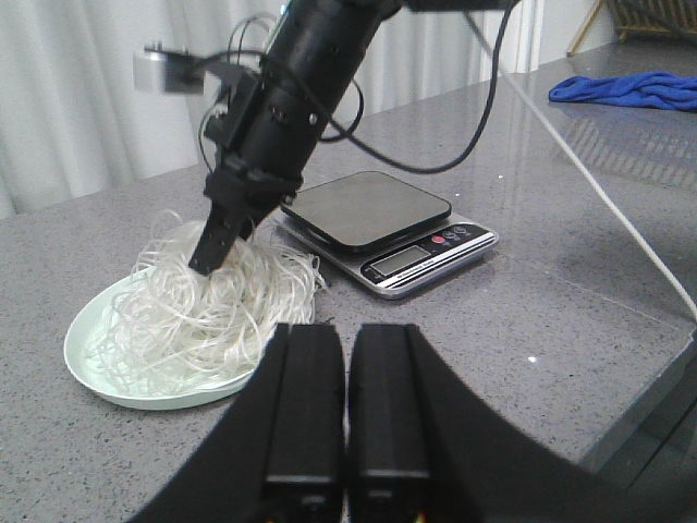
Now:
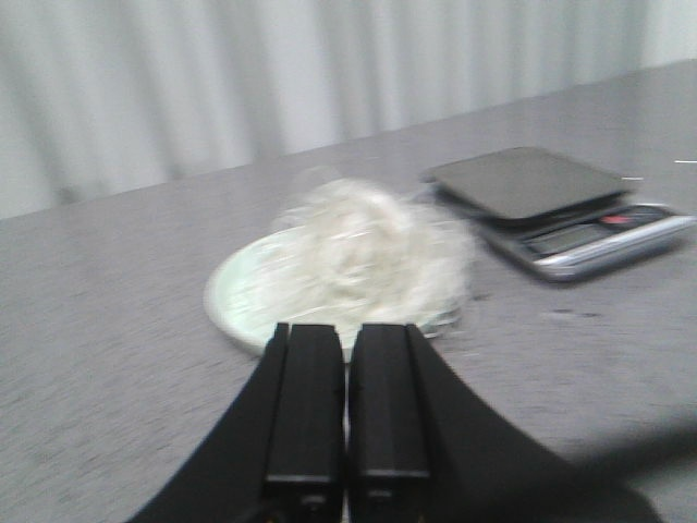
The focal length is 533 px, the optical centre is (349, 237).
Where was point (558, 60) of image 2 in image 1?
[401, 77]
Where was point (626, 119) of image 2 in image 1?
[458, 134]
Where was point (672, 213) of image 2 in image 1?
[484, 229]
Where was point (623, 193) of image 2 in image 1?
[447, 214]
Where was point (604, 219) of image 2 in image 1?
[431, 240]
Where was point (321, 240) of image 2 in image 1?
[173, 288]
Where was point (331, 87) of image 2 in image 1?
[185, 110]
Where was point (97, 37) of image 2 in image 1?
out of view
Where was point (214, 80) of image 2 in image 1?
[54, 108]
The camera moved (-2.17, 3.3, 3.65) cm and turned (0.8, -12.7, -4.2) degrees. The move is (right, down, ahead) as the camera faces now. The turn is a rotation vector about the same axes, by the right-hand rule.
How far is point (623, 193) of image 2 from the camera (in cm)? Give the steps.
In image 1: (447, 214)
Lens distortion: small
Corrected for the turn = (447, 214) rotated by (-0.8, 12.7, 4.2) degrees = (578, 232)
Shift in x = 578 - 623 = -45 px
Pixels from centre = 578 - 349 = 229 px
Depth = (focal length · move right - pixels from centre · move ahead) / shift = (533 · (-2.17) - 229 · 3.65) / (-45) = (-1156.61 - 835.85) / (-45) = -1992.46 / (-45) = 44.3 cm
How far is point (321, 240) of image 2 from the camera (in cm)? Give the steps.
In image 1: (173, 288)
Lens distortion: small
Corrected for the turn = (173, 288) rotated by (-0.8, 12.7, 4.2) degrees = (293, 285)
Shift in y = 285 - 240 = 45 px
Pixels from centre = 285 - 237 = 48 px
Depth = (focal length · move down - pixels from centre · move ahead) / shift = (533 · 3.3 - 48 · 3.65) / 45 = (1758.9 - 175.2) / 45 = 1583.7 / 45 = 35.2 cm
